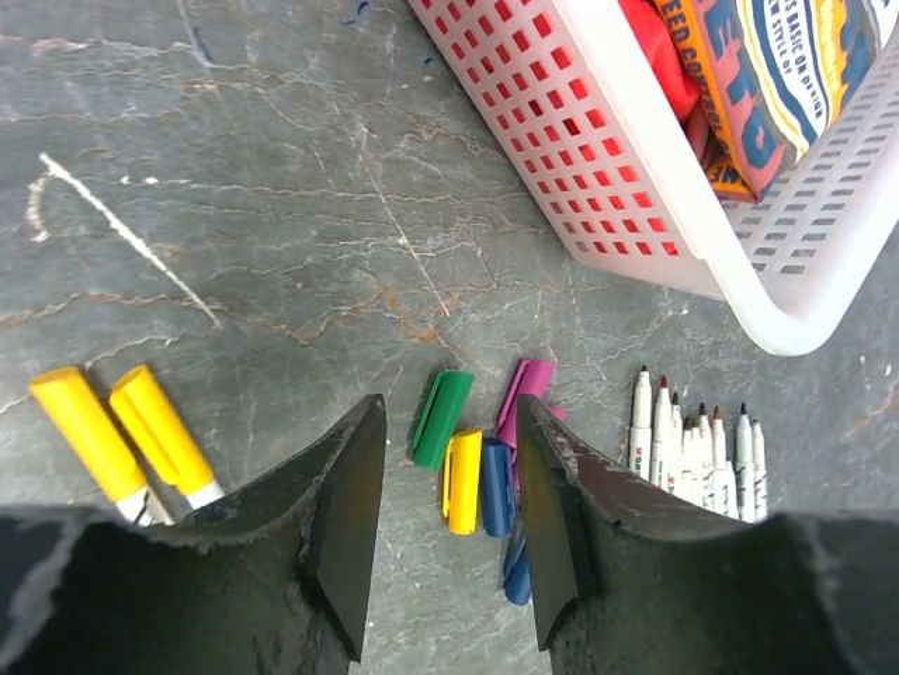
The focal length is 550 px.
Say whether the yellow cap @ (61, 390) is left of the gripper. (Y/N)
Y
How far must I push the gripper forward so the fingertips line up with the green pen cap @ (444, 404)?
roughly 3.8 cm
Side offset from my fingertips to the green pen cap @ (444, 404)?
left 0.3 cm
The gripper must shift which way to line up with the white basket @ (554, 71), left or right?
right
Teleop check — nudging the hand 4 cm forward, would it still be short of the white basket? (Y/N)
Y
